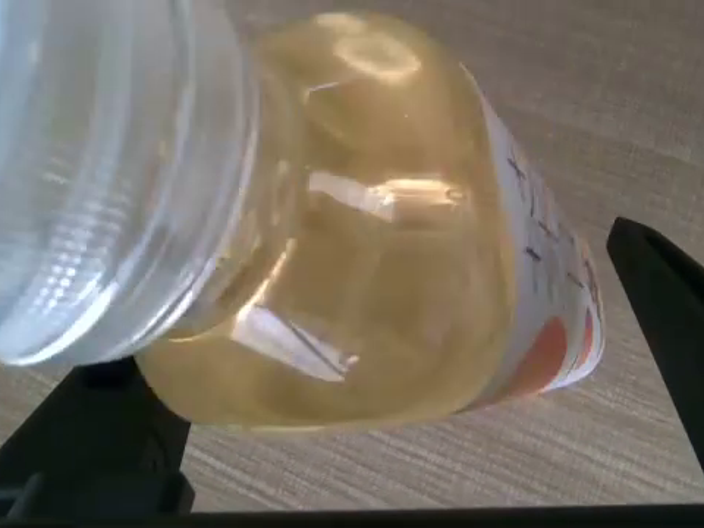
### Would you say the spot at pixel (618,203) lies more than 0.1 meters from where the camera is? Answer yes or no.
Yes

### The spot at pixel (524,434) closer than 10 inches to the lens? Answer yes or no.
Yes

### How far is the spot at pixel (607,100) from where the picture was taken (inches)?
8.5

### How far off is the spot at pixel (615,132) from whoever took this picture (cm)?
21.0

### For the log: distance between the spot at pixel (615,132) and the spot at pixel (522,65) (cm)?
5.4

